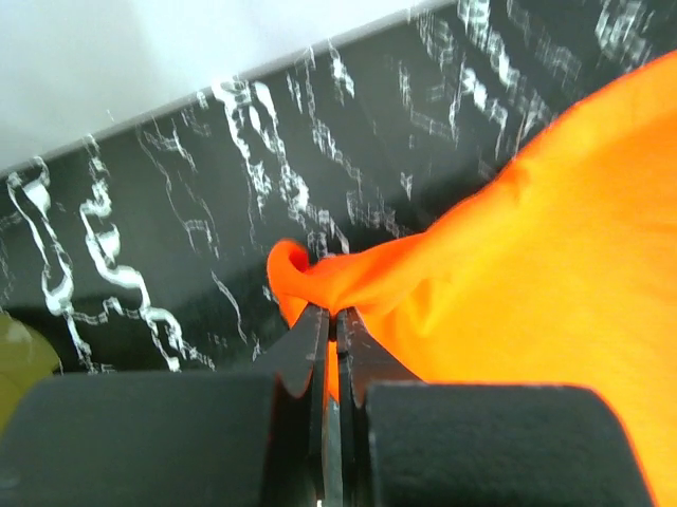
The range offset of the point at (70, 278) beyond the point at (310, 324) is 17cm.
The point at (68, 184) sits 30cm from the camera.
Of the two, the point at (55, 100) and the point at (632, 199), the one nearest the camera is the point at (55, 100).
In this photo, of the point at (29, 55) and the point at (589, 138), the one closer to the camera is the point at (29, 55).
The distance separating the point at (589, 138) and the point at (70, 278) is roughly 39cm.
